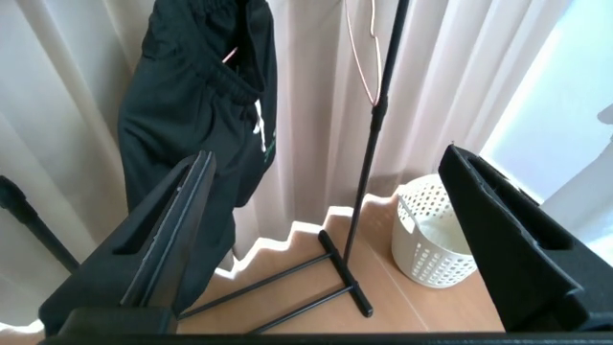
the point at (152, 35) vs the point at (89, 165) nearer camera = point at (152, 35)
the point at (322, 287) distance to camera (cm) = 126.6
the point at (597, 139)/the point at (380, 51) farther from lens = point at (597, 139)
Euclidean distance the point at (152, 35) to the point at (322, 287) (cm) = 112.1
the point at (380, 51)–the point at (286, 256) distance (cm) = 90.1
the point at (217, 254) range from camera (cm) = 65.6
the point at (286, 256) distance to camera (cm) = 136.7
